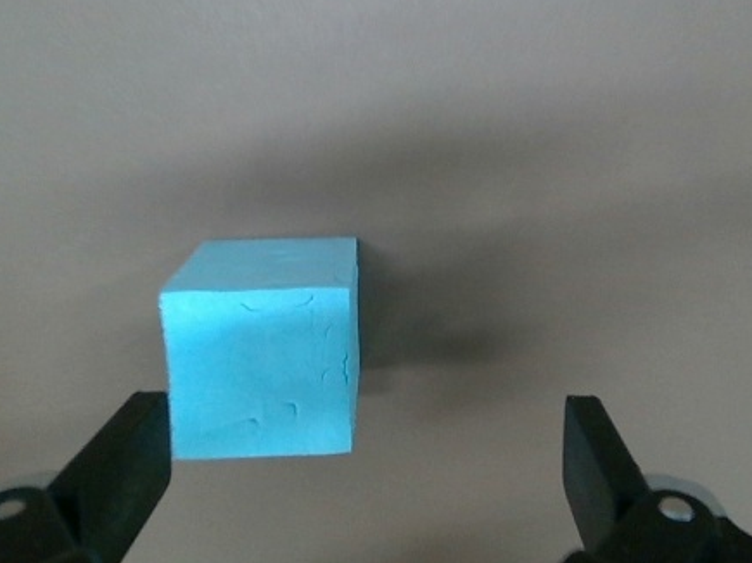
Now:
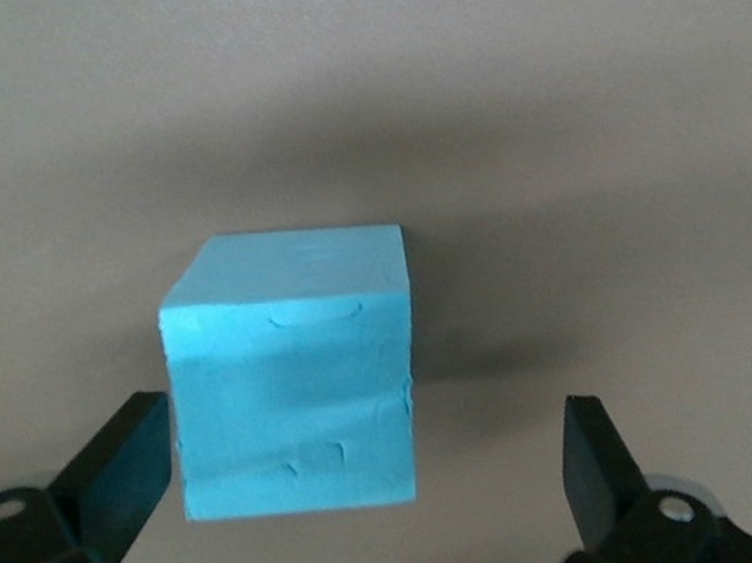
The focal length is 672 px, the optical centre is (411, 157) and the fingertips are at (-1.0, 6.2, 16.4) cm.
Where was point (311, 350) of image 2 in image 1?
[273, 329]
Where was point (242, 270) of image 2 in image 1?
[226, 267]
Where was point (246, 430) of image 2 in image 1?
[222, 390]
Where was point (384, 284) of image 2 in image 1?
[333, 281]
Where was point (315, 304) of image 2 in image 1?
[277, 294]
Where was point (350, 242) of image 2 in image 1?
[313, 249]
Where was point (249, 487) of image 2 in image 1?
[223, 435]
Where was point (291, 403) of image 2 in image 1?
[257, 370]
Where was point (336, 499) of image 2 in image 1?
[290, 448]
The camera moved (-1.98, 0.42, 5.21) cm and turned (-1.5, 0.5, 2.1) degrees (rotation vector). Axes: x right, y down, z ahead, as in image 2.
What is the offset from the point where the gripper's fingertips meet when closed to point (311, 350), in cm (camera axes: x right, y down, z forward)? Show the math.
In image 1: (273, 329)
Lens distortion: small
With the camera's turn undone = (273, 329) rotated by (1.5, -0.5, -2.1) degrees = (274, 316)
Parallax in x = 274 − 311 = -37 px
Pixels from centre = 274 − 411 = -137 px
Depth = (focal length × move right − pixels from centre × move ahead) ÷ parallax = (672 × (-1.98) − (-137) × 5.21) ÷ (-37) = (-1330.56 − (-713.77)) ÷ (-37) = -616.79 ÷ (-37) = 16.7 cm
Right of the camera = (x − centre x) × depth ÷ focal length = (311 − 411) × 16.7 ÷ 672 = -2.5 cm
Down from the camera = (y − centre y) × depth ÷ focal length = (350 − 157) × 16.7 ÷ 672 = 4.8 cm
Offset = (right, down, depth) − fingertips = (-2.5, 4.8, 16.7) − (-1.0, 6.2, 16.4) = (-1.5, -1.4, 0.3) cm
Would closing now pinch that exact spot? maybe
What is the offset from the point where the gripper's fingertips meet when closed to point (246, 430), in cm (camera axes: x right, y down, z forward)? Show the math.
In image 1: (222, 390)
Lens distortion: small
With the camera's turn undone = (222, 390) rotated by (1.5, -0.5, -2.1) degrees = (226, 378)
Parallax in y = 378 − 430 = -52 px
Pixels from centre = 378 − 157 = 221 px
Depth = (focal length × move down − pixels from centre × move ahead) ÷ parallax = (672 × 0.42 − 221 × 5.21) ÷ (-52) = (282.24 − 1151.41) ÷ (-52) = -869.17 ÷ (-52) = 16.7 cm
Right of the camera = (x − centre x) × depth ÷ focal length = (246 − 411) × 16.7 ÷ 672 = -4.1 cm
Down from the camera = (y − centre y) × depth ÷ focal length = (430 − 157) × 16.7 ÷ 672 = 6.8 cm
Offset = (right, down, depth) − fingertips = (-4.1, 6.8, 16.7) − (-1.0, 6.2, 16.4) = (-3.1, 0.6, 0.3) cm
Would closing now pinch that exact spot? maybe
